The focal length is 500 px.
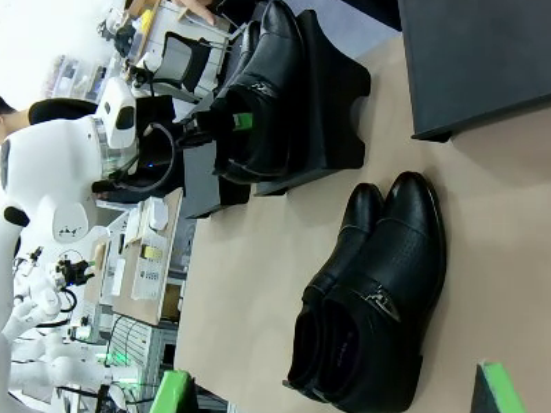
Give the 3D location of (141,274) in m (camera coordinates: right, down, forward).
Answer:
(-0.670, 0.330, 2.399)

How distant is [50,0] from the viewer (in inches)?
206.54

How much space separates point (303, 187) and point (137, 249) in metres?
1.906

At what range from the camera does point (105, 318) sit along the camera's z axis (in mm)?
3297

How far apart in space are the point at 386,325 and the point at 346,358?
5.4cm

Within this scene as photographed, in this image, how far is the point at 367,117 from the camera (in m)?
0.710

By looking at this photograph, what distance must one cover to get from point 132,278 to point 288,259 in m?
1.959

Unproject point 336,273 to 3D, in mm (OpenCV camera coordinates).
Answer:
(69, 76, 559)

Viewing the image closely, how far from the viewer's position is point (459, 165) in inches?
20.59

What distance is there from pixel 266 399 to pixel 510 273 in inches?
18.98

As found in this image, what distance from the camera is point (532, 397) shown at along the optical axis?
366mm

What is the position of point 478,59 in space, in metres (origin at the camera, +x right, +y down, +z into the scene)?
(0.188, -0.141, 0.429)

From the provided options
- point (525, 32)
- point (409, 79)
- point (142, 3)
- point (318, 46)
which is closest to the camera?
point (525, 32)

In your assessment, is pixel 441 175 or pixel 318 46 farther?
pixel 318 46

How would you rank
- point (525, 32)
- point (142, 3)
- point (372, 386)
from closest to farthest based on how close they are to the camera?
1. point (525, 32)
2. point (372, 386)
3. point (142, 3)

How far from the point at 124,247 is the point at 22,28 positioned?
3.832m

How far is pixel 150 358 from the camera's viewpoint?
2061 millimetres

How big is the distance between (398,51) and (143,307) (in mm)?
1928

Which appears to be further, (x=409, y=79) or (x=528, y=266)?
(x=409, y=79)

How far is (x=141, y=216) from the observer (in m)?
2.659

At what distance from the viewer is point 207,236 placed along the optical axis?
119.8 cm

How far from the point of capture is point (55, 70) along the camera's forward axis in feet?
17.749

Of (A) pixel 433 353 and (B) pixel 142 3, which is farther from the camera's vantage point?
(B) pixel 142 3
